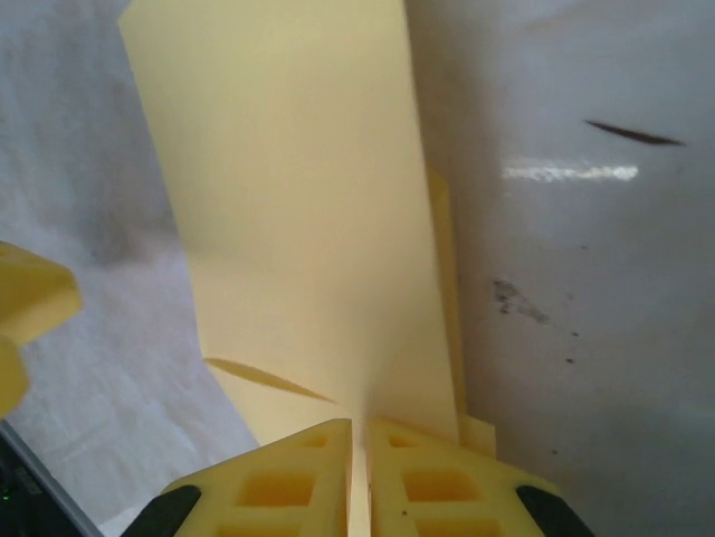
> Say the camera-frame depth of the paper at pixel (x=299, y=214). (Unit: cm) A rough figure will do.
That's 10 centimeters.
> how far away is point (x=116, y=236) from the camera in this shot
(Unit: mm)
171 millimeters from the camera.
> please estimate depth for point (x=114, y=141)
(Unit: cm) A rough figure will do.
16 centimeters, roughly.
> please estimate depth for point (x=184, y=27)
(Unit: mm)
The camera is 120 millimeters from point (x=184, y=27).
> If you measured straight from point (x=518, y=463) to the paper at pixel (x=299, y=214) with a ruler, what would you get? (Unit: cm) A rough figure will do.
7 centimeters
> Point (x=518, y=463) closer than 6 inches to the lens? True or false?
True.
